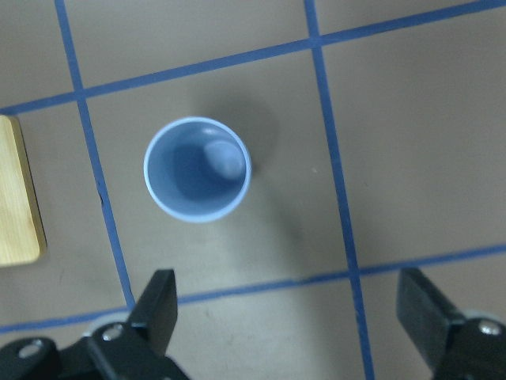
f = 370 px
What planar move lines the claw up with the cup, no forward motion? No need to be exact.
8 cm left; 2 cm up
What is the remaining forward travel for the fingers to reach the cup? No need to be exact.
~22 cm
